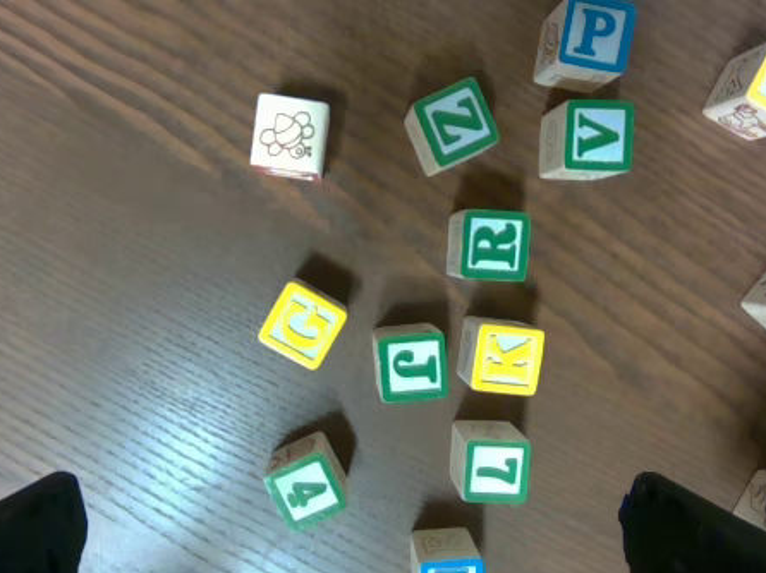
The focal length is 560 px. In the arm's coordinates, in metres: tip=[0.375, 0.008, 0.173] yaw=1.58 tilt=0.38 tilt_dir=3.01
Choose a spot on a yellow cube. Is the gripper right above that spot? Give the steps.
Yellow cube: at (304, 323)
Spot straight below the gripper: (327, 358)
Error right in the picture ~ -0.010 m
Error up in the picture ~ 0.016 m
Picture right, in the arm's axes = (cos(yaw), sin(yaw)) = (cos(1.58), sin(1.58)) = (-0.009, 1.000)
Picture up, in the arm's axes = (-sin(yaw), cos(yaw)) = (-1.000, -0.009)
Move = error right * picture right + error up * picture up = -0.010 * (-0.009, 1.000) + 0.016 * (-1.000, -0.009) = (-0.016, -0.010) m
Goal = tip + move = (0.375, 0.008) + (-0.016, -0.010) = (0.359, -0.002) m
Length of the move = sqrt((-0.016)**2 + (-0.010)**2) = 0.019 m
Lined up (within 0.02 m)? 0.019 < 0.02, so yes
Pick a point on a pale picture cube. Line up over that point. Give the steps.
Pale picture cube: at (294, 119)
Spot straight below the gripper: (327, 358)
Error right in the picture ~ -0.015 m
Error up in the picture ~ 0.103 m
Picture right, in the arm's axes = (cos(yaw), sin(yaw)) = (cos(1.58), sin(1.58)) = (-0.009, 1.000)
Picture up, in the arm's axes = (-sin(yaw), cos(yaw)) = (-1.000, -0.009)
Move = error right * picture right + error up * picture up = -0.015 * (-0.009, 1.000) + 0.103 * (-1.000, -0.009) = (-0.103, -0.016) m
Goal = tip + move = (0.375, 0.008) + (-0.103, -0.016) = (0.272, -0.008) m
Length of the move = sqrt((-0.103)**2 + (-0.016)**2) = 0.104 m
Lined up to begin with (within 0.02 m)? 0.104 >= 0.02, so no
